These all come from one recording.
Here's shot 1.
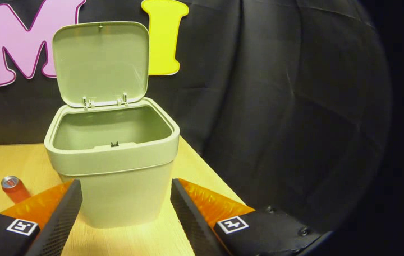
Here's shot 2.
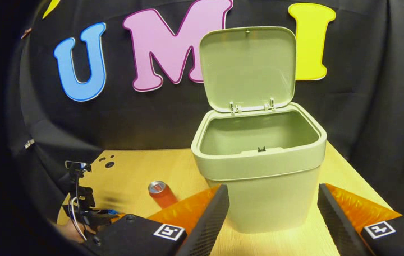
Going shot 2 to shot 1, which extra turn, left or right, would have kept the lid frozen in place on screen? Left.
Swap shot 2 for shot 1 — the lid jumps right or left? Left.
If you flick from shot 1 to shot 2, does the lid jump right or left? Right.
